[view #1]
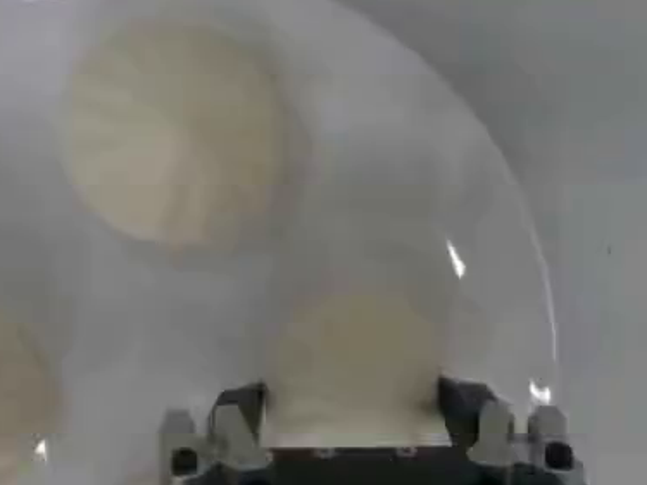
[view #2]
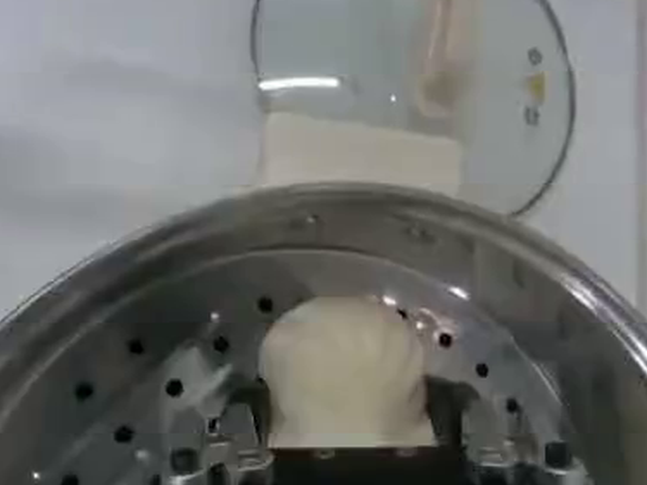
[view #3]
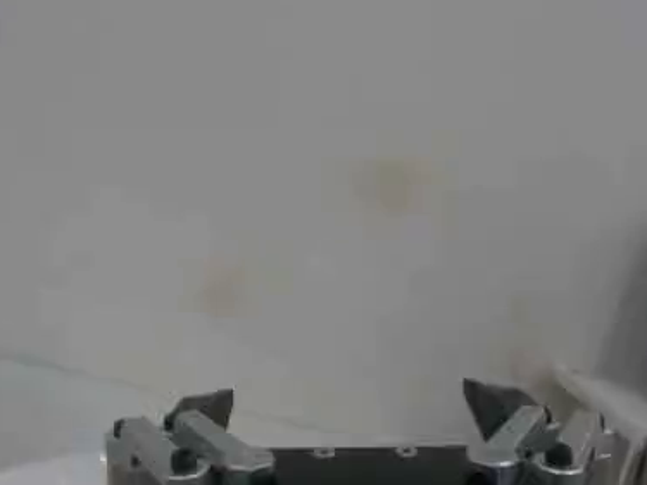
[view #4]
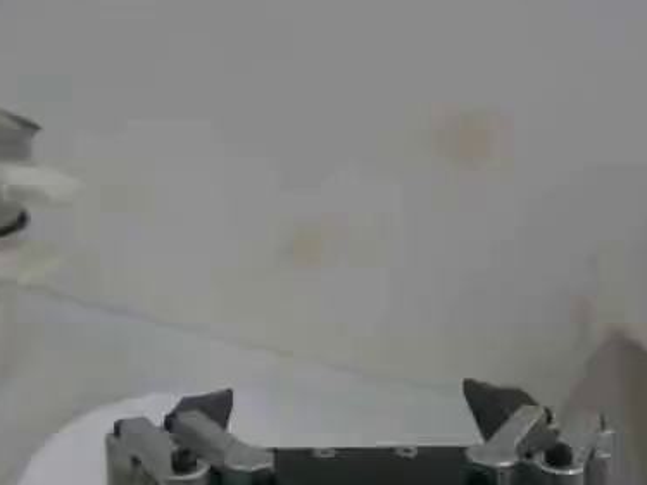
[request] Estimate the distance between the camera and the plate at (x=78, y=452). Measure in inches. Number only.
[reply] 14.9
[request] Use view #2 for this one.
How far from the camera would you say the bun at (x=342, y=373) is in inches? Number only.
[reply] 7.2
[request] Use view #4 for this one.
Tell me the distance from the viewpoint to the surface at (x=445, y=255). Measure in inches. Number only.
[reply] 27.2
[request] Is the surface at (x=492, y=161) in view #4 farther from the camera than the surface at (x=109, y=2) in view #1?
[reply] Yep.
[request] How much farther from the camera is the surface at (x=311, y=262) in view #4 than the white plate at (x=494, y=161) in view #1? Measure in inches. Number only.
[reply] 18.3
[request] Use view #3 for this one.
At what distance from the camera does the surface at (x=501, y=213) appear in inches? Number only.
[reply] 26.5
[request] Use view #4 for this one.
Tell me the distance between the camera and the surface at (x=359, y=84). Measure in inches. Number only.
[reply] 25.6
